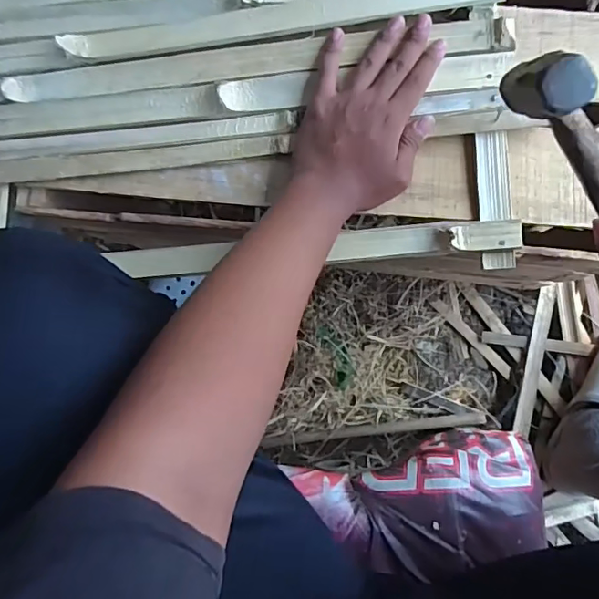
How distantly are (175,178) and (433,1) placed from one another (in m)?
0.286

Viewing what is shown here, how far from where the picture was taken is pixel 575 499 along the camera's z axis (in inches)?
28.24

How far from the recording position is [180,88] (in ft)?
1.533

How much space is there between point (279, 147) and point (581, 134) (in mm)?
249

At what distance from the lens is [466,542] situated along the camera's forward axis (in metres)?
0.534

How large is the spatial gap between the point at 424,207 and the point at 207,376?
258 mm

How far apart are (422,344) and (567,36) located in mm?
473

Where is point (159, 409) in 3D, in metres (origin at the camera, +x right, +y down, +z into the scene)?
(-0.068, 0.052, 0.270)

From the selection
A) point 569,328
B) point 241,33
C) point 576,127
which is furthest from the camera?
point 569,328

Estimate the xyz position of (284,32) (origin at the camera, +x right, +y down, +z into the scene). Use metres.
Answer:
(-0.015, -0.248, 0.448)

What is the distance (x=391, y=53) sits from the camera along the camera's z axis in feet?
1.375

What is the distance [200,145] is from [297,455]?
50.4 centimetres

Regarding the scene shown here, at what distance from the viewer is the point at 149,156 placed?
18.76 inches

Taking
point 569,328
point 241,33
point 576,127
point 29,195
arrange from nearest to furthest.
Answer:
point 576,127
point 241,33
point 29,195
point 569,328

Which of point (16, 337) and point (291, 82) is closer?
point (16, 337)

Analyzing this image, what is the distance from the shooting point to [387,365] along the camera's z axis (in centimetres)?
79.5

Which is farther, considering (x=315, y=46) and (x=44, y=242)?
(x=315, y=46)

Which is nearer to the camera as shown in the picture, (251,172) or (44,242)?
(44,242)

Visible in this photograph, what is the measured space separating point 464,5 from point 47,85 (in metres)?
0.394

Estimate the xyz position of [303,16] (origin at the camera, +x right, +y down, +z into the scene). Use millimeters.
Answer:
(3, -262, 443)

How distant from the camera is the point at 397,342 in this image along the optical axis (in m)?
0.782

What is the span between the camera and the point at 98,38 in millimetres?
472

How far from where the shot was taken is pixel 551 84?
0.258 metres
